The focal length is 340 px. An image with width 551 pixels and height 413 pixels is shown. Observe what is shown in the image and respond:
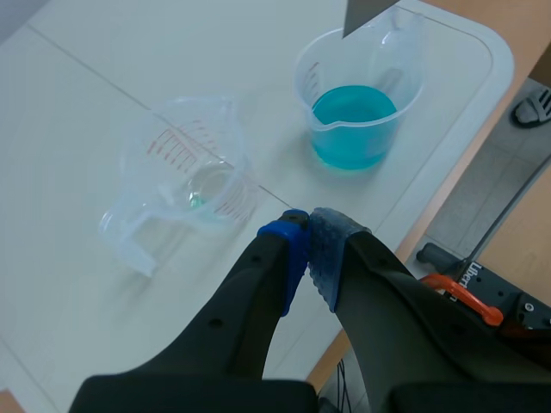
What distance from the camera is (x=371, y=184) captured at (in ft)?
1.00

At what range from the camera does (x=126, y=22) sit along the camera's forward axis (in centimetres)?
42.3

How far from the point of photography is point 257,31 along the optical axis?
15.23 inches

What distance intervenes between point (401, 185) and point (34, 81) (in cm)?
44.8

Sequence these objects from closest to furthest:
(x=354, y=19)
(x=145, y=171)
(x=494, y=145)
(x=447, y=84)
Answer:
1. (x=354, y=19)
2. (x=145, y=171)
3. (x=447, y=84)
4. (x=494, y=145)

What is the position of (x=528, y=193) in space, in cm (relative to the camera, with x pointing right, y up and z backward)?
(37.3, 3.1, -49.9)

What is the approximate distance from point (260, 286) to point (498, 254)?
50.8 cm

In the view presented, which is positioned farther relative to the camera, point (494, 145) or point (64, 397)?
point (494, 145)

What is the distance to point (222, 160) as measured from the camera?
33.7cm

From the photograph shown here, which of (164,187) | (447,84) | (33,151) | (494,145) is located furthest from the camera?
(494,145)

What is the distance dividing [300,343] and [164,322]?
119 millimetres

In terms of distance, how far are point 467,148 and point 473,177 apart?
103.6cm

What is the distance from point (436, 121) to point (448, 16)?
5.15 inches

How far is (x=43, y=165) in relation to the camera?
368 mm

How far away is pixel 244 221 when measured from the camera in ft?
1.02

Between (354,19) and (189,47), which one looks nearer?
(354,19)

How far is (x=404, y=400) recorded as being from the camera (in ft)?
0.15

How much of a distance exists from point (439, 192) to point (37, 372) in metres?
0.39

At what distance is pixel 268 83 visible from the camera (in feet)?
1.18

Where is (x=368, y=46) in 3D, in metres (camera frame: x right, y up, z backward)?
(0.073, 0.136, -0.272)

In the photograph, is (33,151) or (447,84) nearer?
(447,84)

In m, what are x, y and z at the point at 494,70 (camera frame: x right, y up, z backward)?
(0.209, 0.138, -0.323)

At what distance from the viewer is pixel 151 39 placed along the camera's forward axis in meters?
0.41
